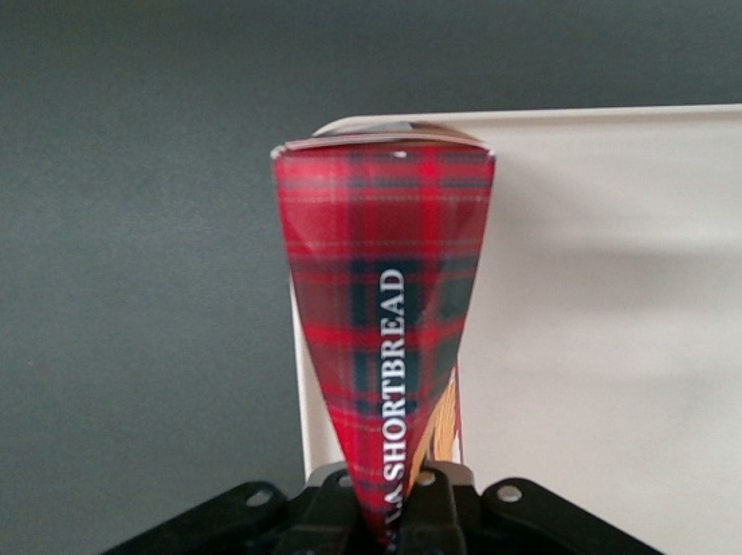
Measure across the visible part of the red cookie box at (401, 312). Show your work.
Actual size: about 6.9 cm
Opposite edges: (380, 134), (420, 465)
Size in pixels = sqrt((420 - 380)^2 + (465 - 134)^2) = 333 px
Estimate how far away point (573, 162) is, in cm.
24.0
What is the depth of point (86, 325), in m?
0.246
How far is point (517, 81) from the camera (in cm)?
23.7
